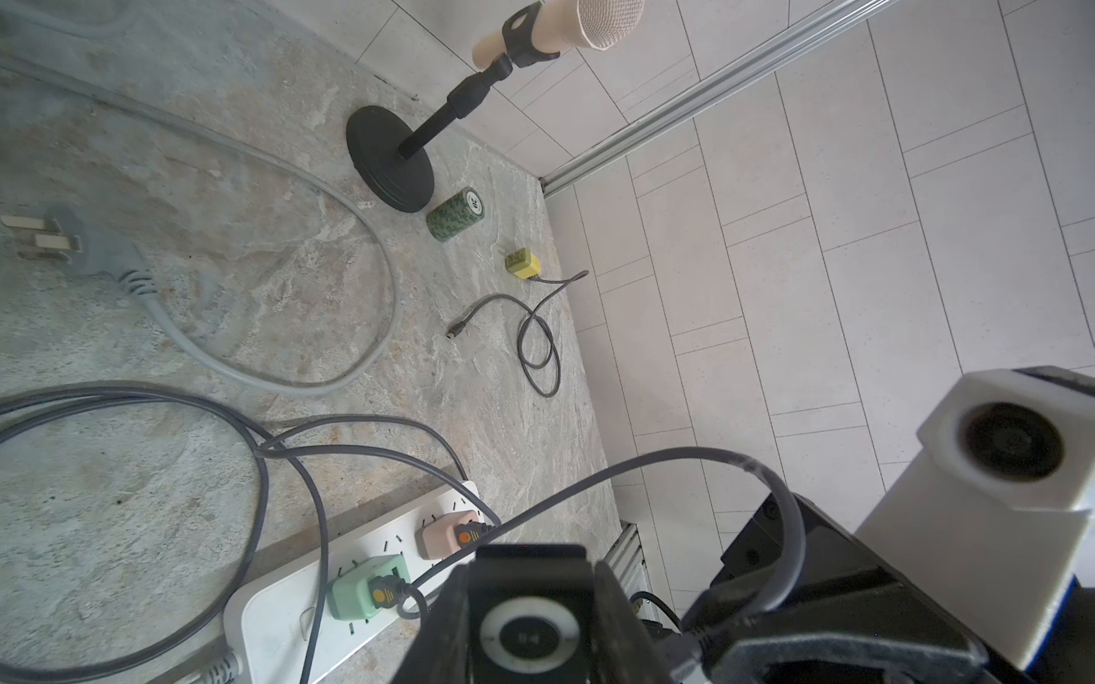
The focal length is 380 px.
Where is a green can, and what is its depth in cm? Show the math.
Location: (458, 212)
Edges: (429, 230), (481, 198)
Span in the image = sqrt((481 - 429)^2 + (230 - 198)^2) = 61 px
Actual span: about 7.5 cm
Depth = focal length * actual span / span in the image = 380 * 7.5 / 61 = 46.7 cm
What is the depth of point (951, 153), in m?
0.55
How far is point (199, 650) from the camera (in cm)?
23.5
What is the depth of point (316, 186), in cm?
36.6
